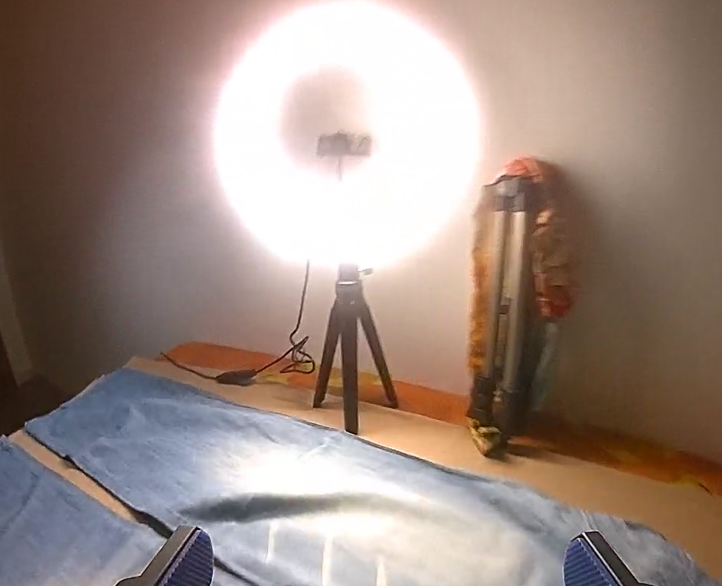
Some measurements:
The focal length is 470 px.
Input: please estimate depth for the spot at pixel (512, 355)
(in cm)
Output: 53.0cm
Input: Under 20cm from the camera, the spot at pixel (322, 525)? Answer yes or no.
Output: no
Input: Depth to the spot at pixel (204, 289), please. (in cm)
Output: 87.6cm
Input: What is the distance between the camera and the spot at pixel (195, 83)? (in cm)
Output: 73.9cm
Input: Give the depth of the spot at pixel (286, 389) relative to the camera. (in cm)
Output: 66.8cm
Input: In this picture, how far from the camera is the spot at pixel (250, 540)? (in cm)
Output: 37.1cm
Input: From the spot at pixel (512, 355), how far is the spot at pixel (52, 510)? (in cm)
Output: 55.7cm
